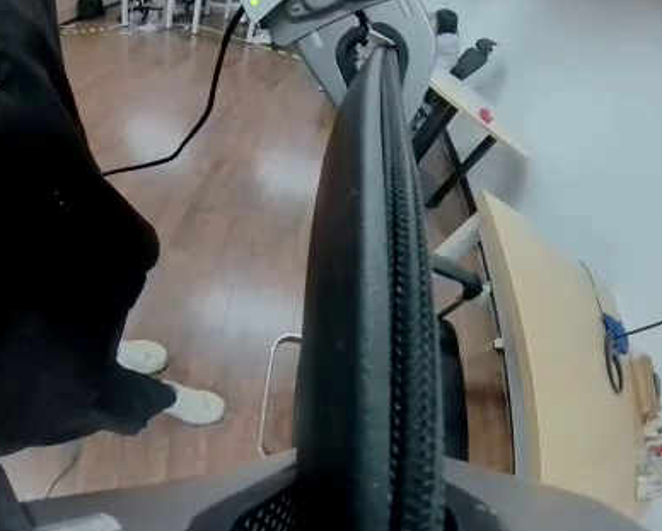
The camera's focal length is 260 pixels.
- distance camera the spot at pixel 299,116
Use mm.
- 1951mm or so.
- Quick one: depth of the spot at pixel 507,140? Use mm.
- Looks like 1209mm.
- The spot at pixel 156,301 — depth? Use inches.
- It's about 36.4in away.
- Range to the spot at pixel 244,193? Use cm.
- It's 135.3cm away.
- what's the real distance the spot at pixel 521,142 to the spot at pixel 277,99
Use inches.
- I'd say 71.7in.
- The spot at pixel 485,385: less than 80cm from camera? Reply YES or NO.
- NO.
